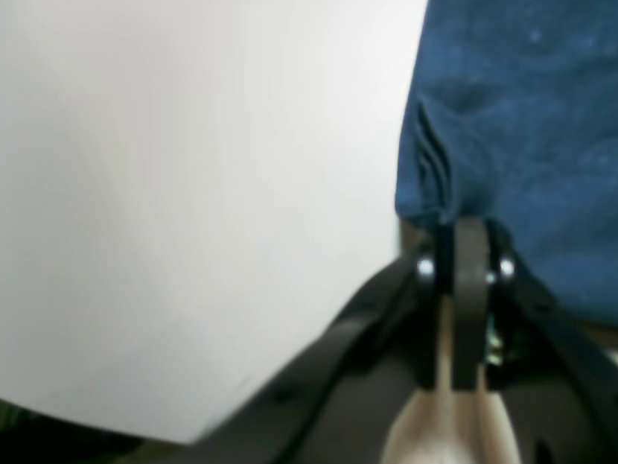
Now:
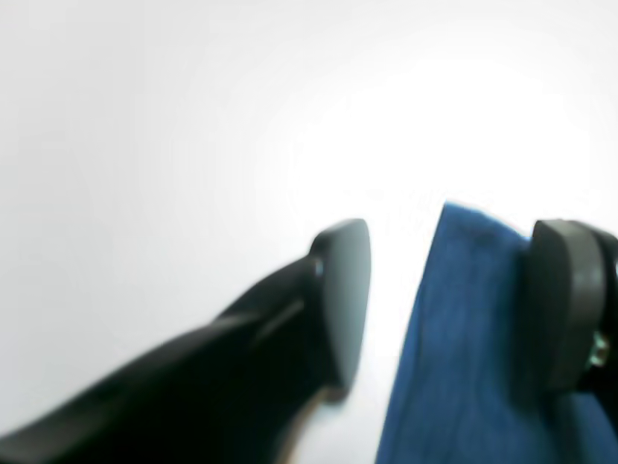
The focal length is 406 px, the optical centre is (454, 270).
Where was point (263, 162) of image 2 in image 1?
out of view
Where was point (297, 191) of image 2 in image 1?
out of view
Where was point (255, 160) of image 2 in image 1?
out of view
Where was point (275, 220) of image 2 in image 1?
out of view
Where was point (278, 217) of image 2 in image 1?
out of view
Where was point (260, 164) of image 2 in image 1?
out of view
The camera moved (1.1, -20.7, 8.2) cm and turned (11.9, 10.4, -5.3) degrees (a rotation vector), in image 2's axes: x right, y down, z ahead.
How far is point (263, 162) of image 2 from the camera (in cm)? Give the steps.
Same point in image 1: out of view, so can't triangulate
Estimated depth ~ 13.1 cm
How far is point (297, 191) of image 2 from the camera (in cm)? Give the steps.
Same point in image 1: out of view, so can't triangulate
Estimated depth ~ 13.1 cm
